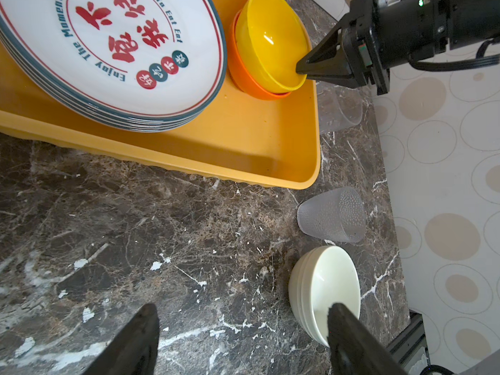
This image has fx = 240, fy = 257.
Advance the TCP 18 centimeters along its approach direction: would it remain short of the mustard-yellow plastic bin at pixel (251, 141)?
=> yes
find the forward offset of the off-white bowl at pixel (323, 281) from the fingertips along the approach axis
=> 19.8 centimeters
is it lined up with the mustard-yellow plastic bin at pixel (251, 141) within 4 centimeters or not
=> yes
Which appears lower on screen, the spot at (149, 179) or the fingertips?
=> the fingertips
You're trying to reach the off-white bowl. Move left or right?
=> right
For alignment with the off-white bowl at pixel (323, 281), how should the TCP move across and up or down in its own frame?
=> right 12.4 centimeters; down 20.1 centimeters
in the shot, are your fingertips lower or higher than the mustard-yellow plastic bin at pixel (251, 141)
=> lower
